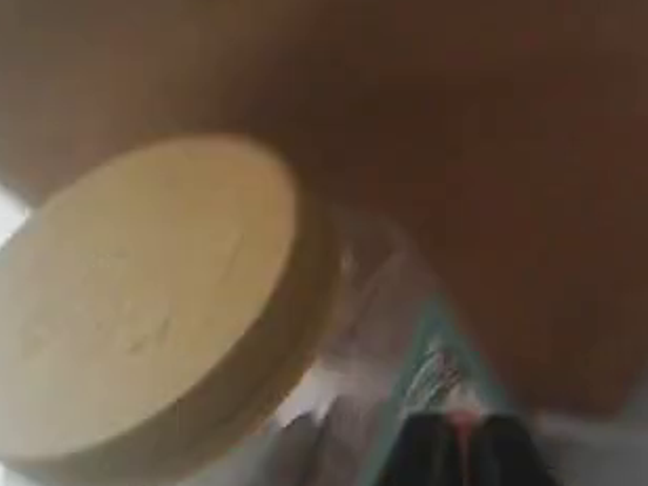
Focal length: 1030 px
* **point 282,482 camera distance:** 205 mm
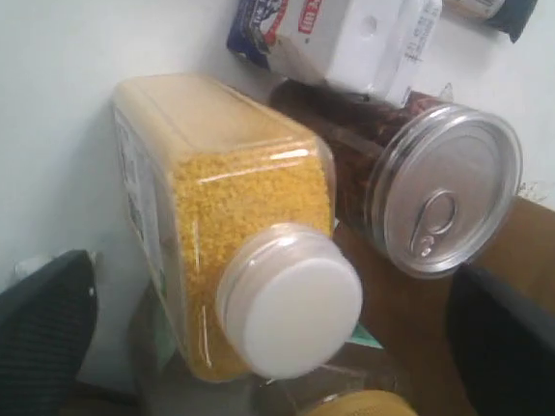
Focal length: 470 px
* **point 308,97 camera distance:** 255 mm
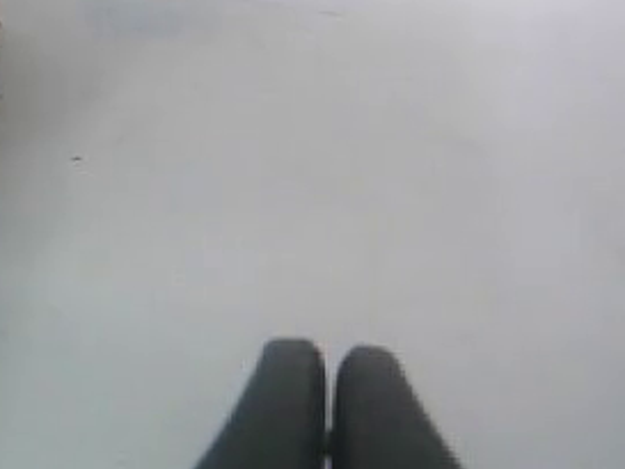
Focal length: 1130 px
* **point 46,44 camera distance:** 447 mm
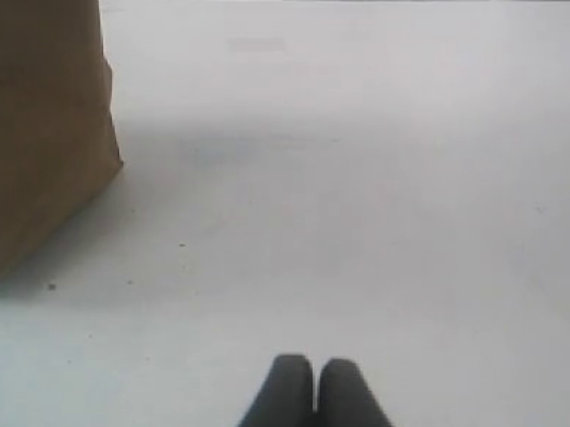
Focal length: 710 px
* **point 149,292 camera distance:** 369 mm
